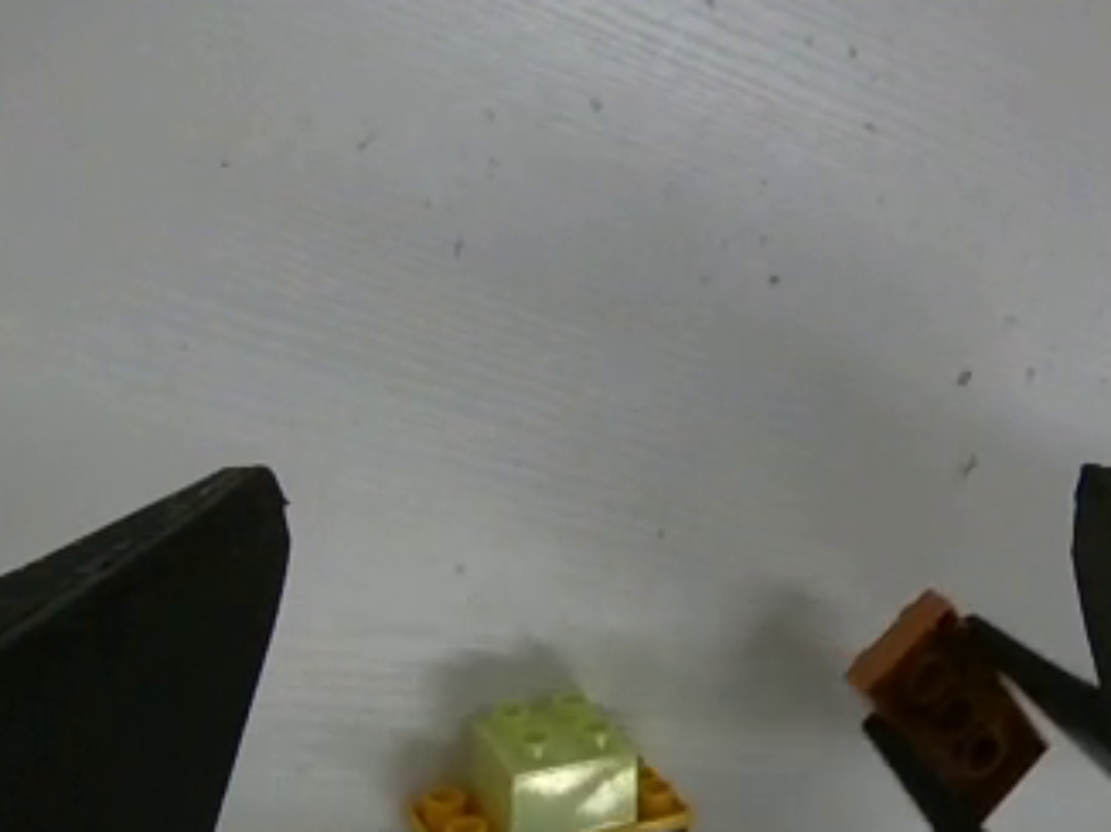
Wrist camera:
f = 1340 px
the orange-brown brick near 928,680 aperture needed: 2.8 centimetres.
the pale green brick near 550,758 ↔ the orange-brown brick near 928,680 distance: 9.5 centimetres.
